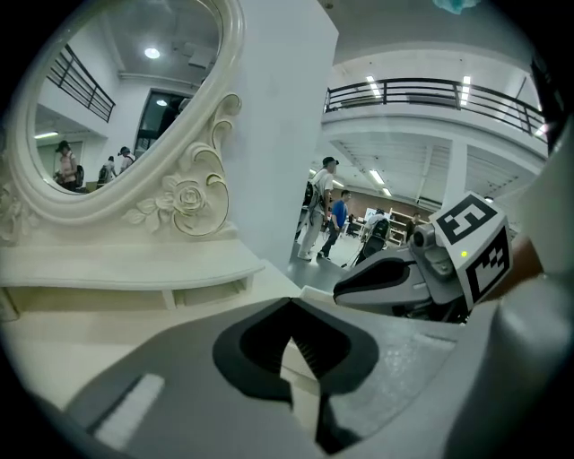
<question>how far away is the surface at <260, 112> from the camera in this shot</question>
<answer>30.2 centimetres.</answer>
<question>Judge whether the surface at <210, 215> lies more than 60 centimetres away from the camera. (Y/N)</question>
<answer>N.</answer>
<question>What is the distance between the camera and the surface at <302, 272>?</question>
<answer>197.7 centimetres.</answer>
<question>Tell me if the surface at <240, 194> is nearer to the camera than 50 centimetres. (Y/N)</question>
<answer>Y.</answer>
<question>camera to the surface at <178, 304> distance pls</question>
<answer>18.9 centimetres.</answer>
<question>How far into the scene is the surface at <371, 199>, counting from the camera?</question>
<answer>446.8 centimetres.</answer>
